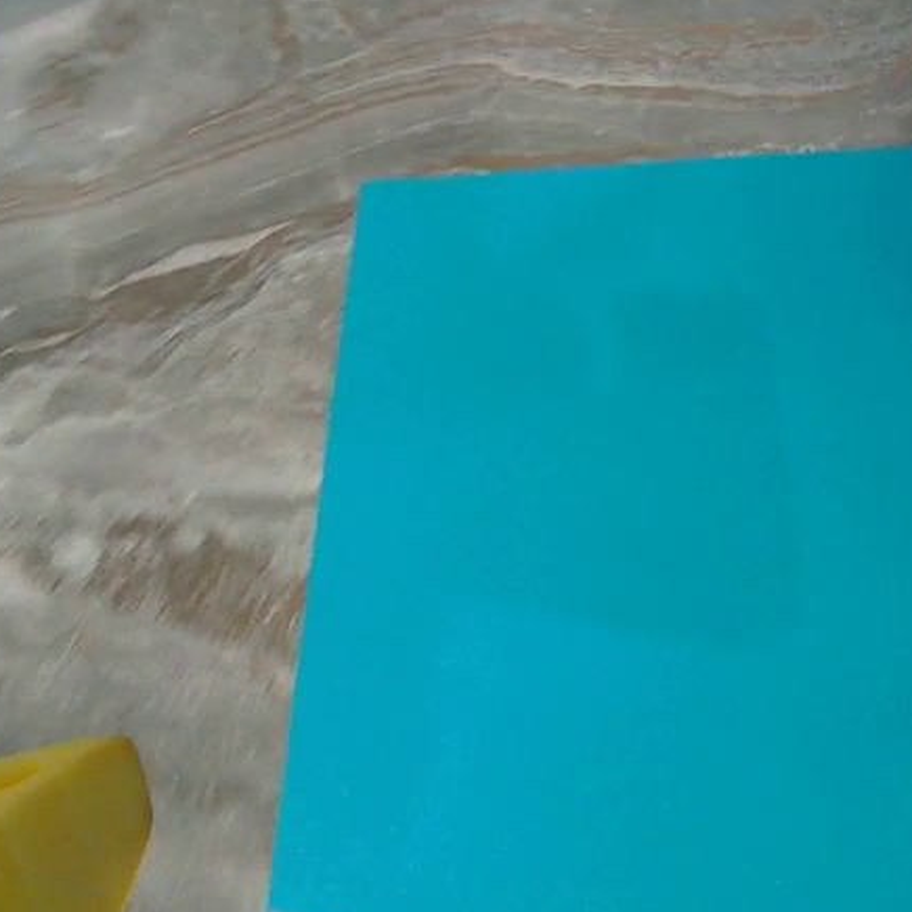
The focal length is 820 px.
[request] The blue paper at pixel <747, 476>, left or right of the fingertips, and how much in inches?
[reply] 1.8 inches to the right
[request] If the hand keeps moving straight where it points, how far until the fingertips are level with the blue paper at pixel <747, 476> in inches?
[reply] ~3.8 inches
